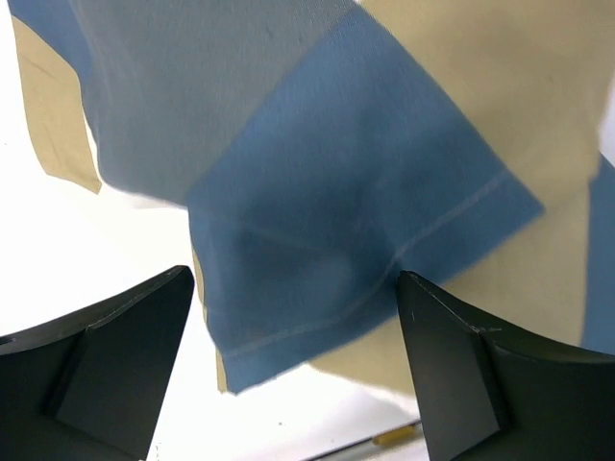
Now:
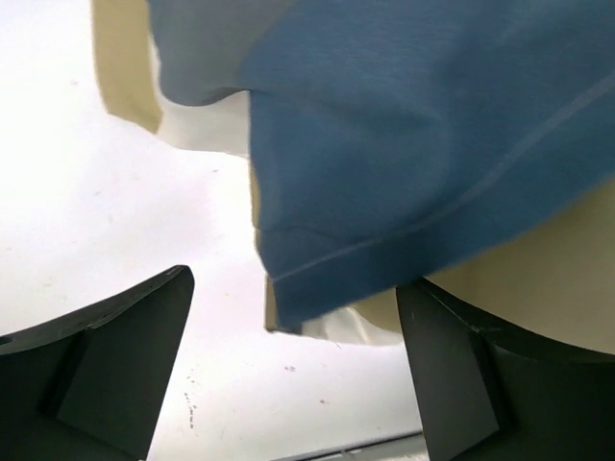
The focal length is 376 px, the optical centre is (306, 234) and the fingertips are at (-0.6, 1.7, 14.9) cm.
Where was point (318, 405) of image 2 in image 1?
[277, 427]
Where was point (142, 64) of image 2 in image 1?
[78, 132]
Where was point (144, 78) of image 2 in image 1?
[81, 144]
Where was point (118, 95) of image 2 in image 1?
[55, 159]
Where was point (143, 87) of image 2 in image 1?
[81, 152]
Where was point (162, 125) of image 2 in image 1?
[102, 190]
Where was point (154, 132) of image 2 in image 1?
[94, 191]
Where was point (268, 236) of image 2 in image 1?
[216, 317]
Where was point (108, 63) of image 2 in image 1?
[42, 129]
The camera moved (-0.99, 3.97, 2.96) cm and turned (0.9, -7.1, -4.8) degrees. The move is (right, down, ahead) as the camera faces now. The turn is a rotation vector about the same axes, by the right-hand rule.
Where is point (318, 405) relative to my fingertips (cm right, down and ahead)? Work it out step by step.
Match in image 1: (277, 427)
Lens distortion: small
With the camera's turn undone = (277, 427) rotated by (-0.9, 7.1, 4.8) degrees = (307, 432)
Shift in y = 432 - 405 = 27 px
Pixels from centre = 432 - 234 = 198 px
Depth = (focal length * move down - pixels from centre * move ahead) / shift = (376 * 3.97 - 198 * 2.96) / 27 = (1492.72 - 586.08) / 27 = 906.64 / 27 = 33.6 cm
Right of the camera = (x - centre x) * depth / focal length = (318 - 306) * 33.6 / 376 = 1.1 cm
Down from the camera = (y - centre y) * depth / focal length = (405 - 234) * 33.6 / 376 = 15.3 cm
From the fingertips = (right, down, depth) - fingertips = (1.1, 15.3, 33.6) - (-0.6, 1.7, 14.9) = (1.7, 13.6, 18.7) cm
Between the fingers? no
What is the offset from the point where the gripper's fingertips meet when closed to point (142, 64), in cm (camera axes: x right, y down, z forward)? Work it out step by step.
Match in image 1: (78, 132)
Lens distortion: small
With the camera's turn undone = (78, 132) rotated by (-0.9, 7.1, 4.8) degrees = (147, 129)
Shift in y = 129 - 64 = 65 px
Pixels from centre = 129 - 234 = -105 px
Depth = (focal length * move down - pixels from centre * move ahead) / shift = (376 * 3.97 - (-105) * 2.96) / 65 = (1492.72 - (-310.8)) / 65 = 1803.52 / 65 = 27.7 cm
Right of the camera ≈ -12.3 cm
Down from the camera ≈ -12.7 cm
From the fingertips = (right, down, depth) - fingertips = (-12.3, -12.7, 27.7) - (-0.6, 1.7, 14.9) = (-11.7, -14.4, 12.8) cm
Between the fingers? no
